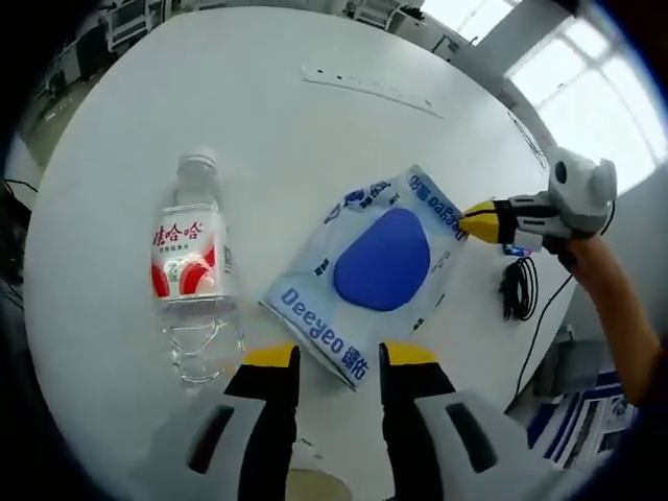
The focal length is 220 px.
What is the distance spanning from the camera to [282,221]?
6.96 inches

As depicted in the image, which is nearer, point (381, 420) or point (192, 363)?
point (192, 363)

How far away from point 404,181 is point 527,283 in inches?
12.31

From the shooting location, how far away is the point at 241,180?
0.17m

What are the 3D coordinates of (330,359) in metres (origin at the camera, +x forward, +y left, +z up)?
(0.143, 0.007, -0.080)

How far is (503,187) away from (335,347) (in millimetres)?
470

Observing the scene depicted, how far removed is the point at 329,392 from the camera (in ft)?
0.49

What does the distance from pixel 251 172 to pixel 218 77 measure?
189mm

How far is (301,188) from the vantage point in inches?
7.56

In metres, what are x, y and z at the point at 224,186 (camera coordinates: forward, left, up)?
(0.167, 0.100, 0.054)

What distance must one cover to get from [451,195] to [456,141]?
0.16m

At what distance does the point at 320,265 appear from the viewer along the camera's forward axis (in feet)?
0.56

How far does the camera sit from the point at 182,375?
112 mm

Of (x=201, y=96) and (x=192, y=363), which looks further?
(x=201, y=96)

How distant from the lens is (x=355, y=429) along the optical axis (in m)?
0.14

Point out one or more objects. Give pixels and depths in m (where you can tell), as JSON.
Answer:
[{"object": "clear water bottle", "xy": [188, 271]}, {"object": "blue-and-white pouch", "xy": [378, 267], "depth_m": 0.185}, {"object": "coiled black cable", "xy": [519, 292]}, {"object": "white table", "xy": [282, 136], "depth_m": 0.202}]

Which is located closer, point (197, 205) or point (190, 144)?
point (197, 205)

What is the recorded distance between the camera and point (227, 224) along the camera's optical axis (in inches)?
6.26
